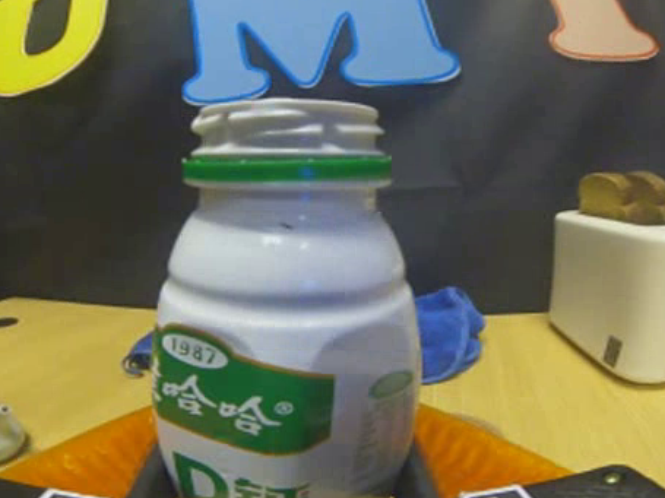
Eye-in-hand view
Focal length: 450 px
Question: Could you check if the point at (x=240, y=184) is closer to the camera than 5.3 in? (Y/N)
Answer: Y

Question: Compute the depth of the point at (x=407, y=75) in camera coordinates. Answer in inches.
Answer: 18.2 in

Question: Pick the nearer of the point at (x=395, y=253) and the point at (x=124, y=82).
Answer: the point at (x=395, y=253)

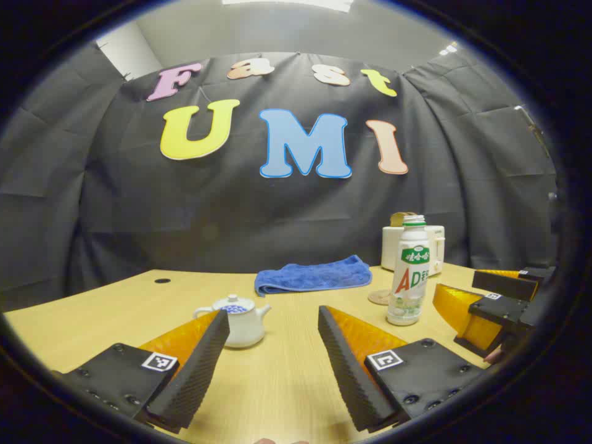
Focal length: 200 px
Question: Could you check if the point at (x=157, y=116) is closer to the camera than 56 in? (Y/N)
Answer: Y

Question: Compute the depth of the point at (x=227, y=232) in camera coordinates. Answer in inches.
Answer: 26.5 in

Question: Pick the nearer of the point at (x=176, y=196) and the point at (x=376, y=126).
Answer: the point at (x=176, y=196)

